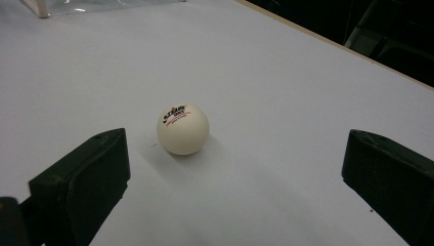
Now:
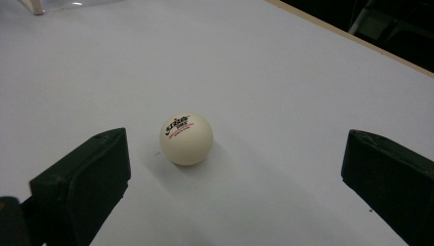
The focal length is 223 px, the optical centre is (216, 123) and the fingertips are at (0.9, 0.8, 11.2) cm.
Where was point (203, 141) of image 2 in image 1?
[199, 132]
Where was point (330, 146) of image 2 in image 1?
[325, 144]
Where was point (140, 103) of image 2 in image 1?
[139, 99]
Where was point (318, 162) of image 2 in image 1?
[314, 159]
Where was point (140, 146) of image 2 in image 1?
[138, 137]
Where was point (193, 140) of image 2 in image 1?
[190, 131]
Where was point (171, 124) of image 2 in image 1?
[169, 112]
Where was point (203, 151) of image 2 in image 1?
[198, 141]
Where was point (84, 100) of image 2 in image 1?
[84, 97]
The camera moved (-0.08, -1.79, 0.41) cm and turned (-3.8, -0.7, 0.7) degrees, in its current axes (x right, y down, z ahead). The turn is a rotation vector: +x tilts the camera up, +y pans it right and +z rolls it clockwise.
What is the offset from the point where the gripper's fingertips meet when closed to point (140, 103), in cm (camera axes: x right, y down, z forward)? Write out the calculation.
Match in image 1: (139, 99)
Lens distortion: small
Without the rotation = (139, 99) rotated by (3.8, 0.7, -0.7) degrees = (141, 85)
Shift in y = 85 - 103 = -18 px
Pixels from centre = 85 - 123 = -38 px
Depth = (focal length * move down - pixels from centre * move ahead) / shift = (223 * (-1.79) - (-38) * 0.41) / (-18) = (-399.17 - (-15.58)) / (-18) = -383.59 / (-18) = 21.3 cm
Right of the camera = (x - centre x) * depth / focal length = (140 - 216) * 21.3 / 223 = -7.3 cm
Down from the camera = (y - centre y) * depth / focal length = (103 - 123) * 21.3 / 223 = -1.9 cm
From the fingertips = (right, down, depth) - fingertips = (-7.3, -1.9, 21.3) - (0.9, 0.8, 11.2) = (-8.2, -2.7, 10.1) cm
Between the fingers? no
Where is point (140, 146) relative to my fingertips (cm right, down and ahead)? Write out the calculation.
Match in image 1: (138, 137)
Lens distortion: small
Without the rotation = (138, 137) rotated by (3.8, 0.7, -0.7) degrees = (141, 123)
Shift in y = 123 - 146 = -23 px
Pixels from centre = 123 - 123 = 0 px
Depth = (focal length * move down - pixels from centre * move ahead) / shift = (223 * (-1.79) - 0 * 0.41) / (-23) = (-399.17 - 0) / (-23) = -399.17 / (-23) = 17.4 cm
Right of the camera = (x - centre x) * depth / focal length = (140 - 216) * 17.4 / 223 = -5.9 cm
Down from the camera = (y - centre y) * depth / focal length = (146 - 123) * 17.4 / 223 = 1.8 cm
From the fingertips = (right, down, depth) - fingertips = (-5.9, 1.8, 17.4) - (0.9, 0.8, 11.2) = (-6.8, 1.0, 6.2) cm
Between the fingers? no
